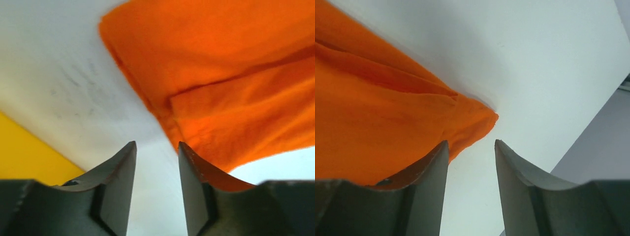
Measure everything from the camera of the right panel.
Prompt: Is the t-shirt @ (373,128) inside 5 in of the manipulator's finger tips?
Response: Yes.

